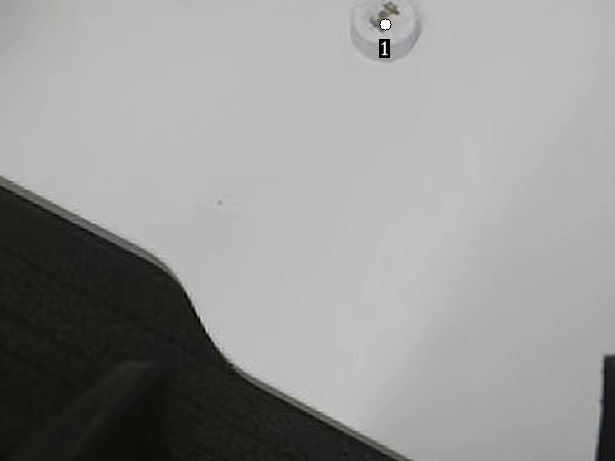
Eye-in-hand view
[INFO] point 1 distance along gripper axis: 286 millimeters
